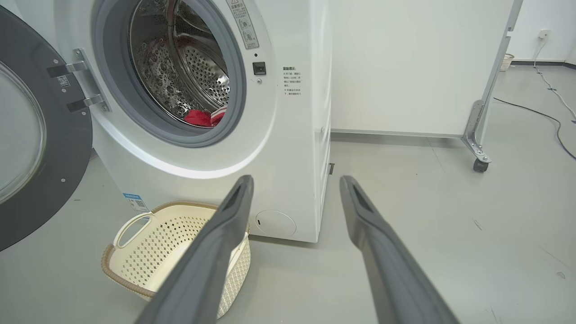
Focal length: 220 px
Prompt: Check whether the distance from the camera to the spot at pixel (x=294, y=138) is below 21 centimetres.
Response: No.

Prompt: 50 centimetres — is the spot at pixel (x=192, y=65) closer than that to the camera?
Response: No.

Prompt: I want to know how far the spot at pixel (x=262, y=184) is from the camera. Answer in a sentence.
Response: Measured from the camera, the spot at pixel (x=262, y=184) is 49.8 centimetres away.

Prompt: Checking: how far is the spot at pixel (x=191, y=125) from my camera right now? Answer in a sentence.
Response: In this image, the depth of the spot at pixel (x=191, y=125) is roughly 54.7 centimetres.

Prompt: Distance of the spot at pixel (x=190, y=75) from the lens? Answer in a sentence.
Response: The camera's distance to the spot at pixel (x=190, y=75) comes out to 76.8 centimetres.

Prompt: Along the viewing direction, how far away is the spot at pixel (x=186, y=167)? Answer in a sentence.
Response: The spot at pixel (x=186, y=167) lies at roughly 53.5 centimetres from the camera.

